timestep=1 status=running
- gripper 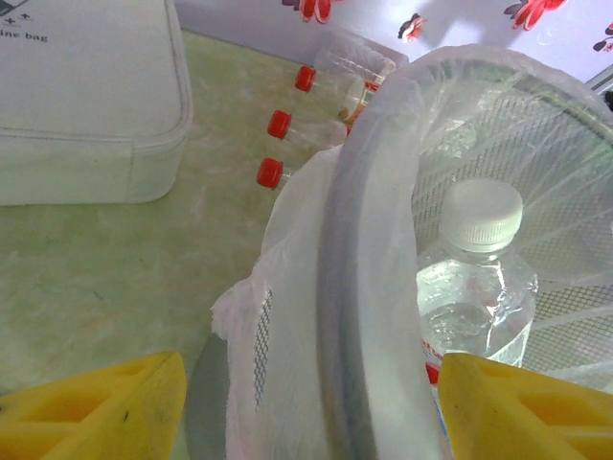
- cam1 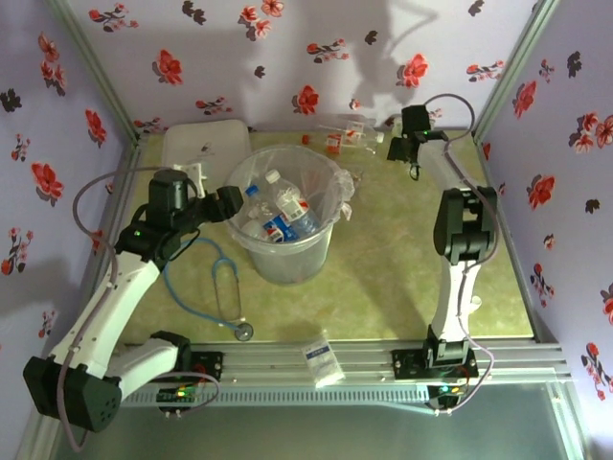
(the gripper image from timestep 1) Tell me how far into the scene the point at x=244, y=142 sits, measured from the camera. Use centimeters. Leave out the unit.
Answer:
44.6
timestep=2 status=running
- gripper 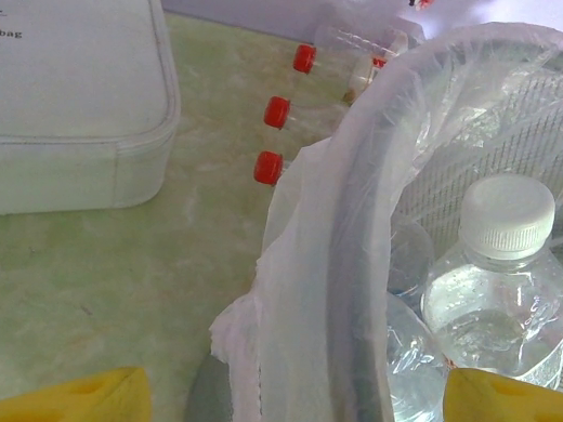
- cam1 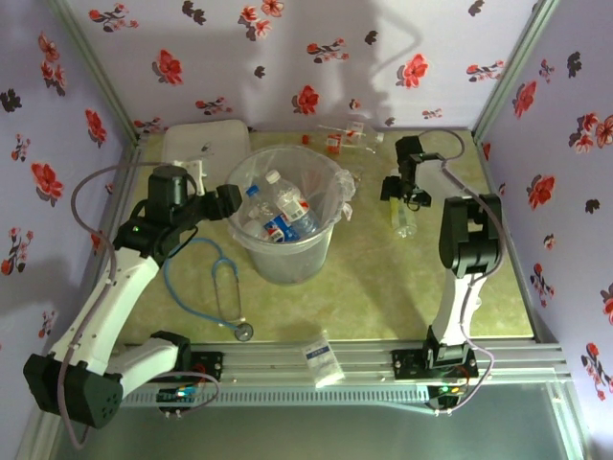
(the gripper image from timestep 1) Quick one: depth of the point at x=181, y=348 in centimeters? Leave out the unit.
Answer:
32.0
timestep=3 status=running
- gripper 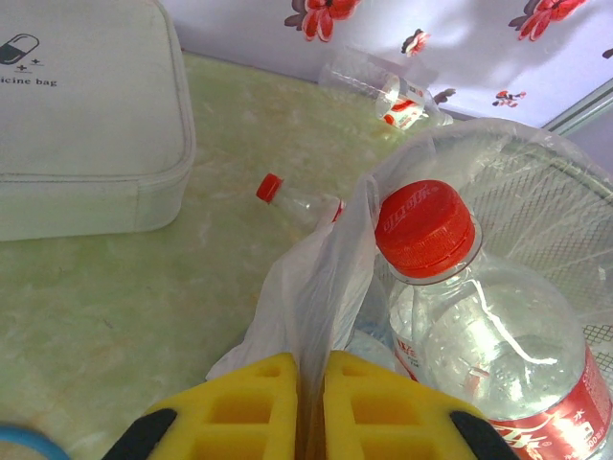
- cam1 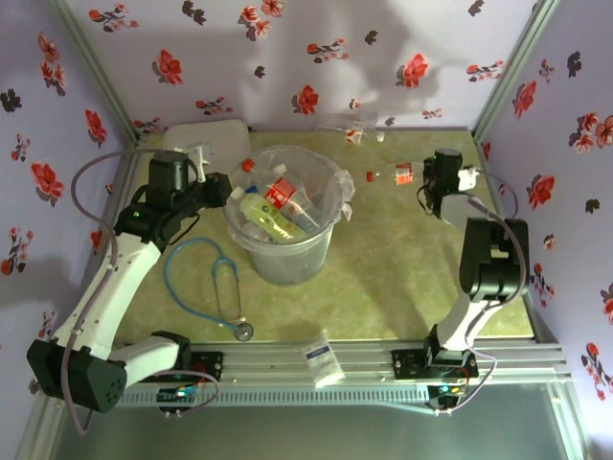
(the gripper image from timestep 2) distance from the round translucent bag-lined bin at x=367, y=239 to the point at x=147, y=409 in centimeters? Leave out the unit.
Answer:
6.1
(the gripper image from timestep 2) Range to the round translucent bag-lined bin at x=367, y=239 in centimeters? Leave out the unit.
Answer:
9.2
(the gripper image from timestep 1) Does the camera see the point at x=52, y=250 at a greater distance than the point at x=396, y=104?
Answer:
Yep.
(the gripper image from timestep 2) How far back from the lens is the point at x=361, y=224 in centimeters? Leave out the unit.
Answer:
9.3
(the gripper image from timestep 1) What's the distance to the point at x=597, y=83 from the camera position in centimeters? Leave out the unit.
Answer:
72.1
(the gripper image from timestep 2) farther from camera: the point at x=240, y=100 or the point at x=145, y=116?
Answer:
point at x=240, y=100
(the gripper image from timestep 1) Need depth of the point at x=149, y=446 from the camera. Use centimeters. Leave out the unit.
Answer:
7.5
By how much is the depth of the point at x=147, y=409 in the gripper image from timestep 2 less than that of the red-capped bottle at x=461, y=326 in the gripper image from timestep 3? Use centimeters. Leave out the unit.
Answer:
4.0
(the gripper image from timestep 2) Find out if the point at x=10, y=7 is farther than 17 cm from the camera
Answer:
Yep.
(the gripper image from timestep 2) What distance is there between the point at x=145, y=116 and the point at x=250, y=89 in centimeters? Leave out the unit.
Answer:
20.4
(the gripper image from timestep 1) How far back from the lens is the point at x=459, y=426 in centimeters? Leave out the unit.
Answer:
8.2
